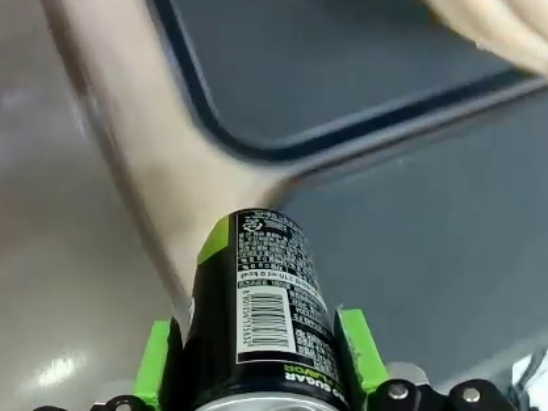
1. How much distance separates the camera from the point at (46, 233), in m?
~0.304 m
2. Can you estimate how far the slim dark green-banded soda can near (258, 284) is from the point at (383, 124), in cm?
~22.0 cm
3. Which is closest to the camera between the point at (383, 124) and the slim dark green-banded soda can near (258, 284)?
the slim dark green-banded soda can near (258, 284)
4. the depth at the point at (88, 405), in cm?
~36.1 cm
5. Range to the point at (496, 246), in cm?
~37.9 cm
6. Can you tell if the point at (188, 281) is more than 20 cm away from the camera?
yes
